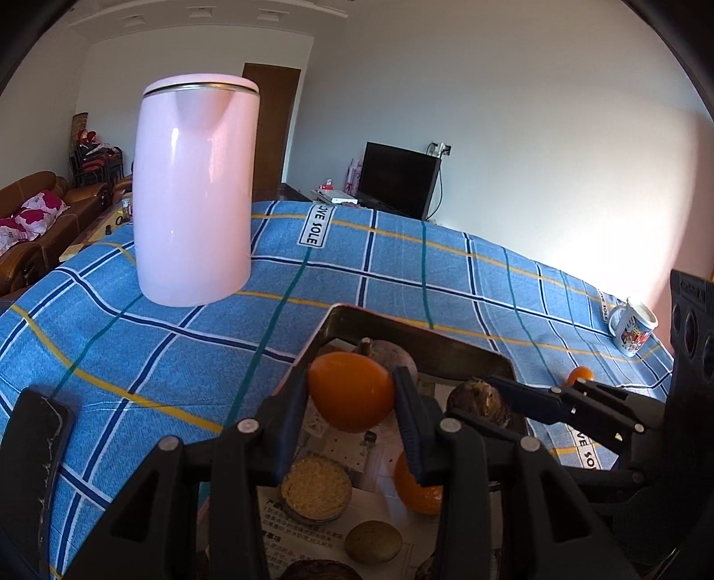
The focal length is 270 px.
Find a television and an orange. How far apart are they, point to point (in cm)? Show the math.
Television: at (400, 178), depth: about 165.3 cm
Orange: at (350, 387), depth: about 10.5 cm
Difference across the image: about 94.1 cm
Depth difference = 165.3 - 10.5 = 154.8 cm
Straight-line distance = sqrt(difference across the image^2 + depth difference^2) = sqrt(94.1^2 + 154.8^2) = 181.2 cm
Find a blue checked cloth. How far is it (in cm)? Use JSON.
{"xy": [142, 371], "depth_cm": 15.6}
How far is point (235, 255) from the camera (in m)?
0.259
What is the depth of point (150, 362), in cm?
16.4
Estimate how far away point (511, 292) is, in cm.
37.2
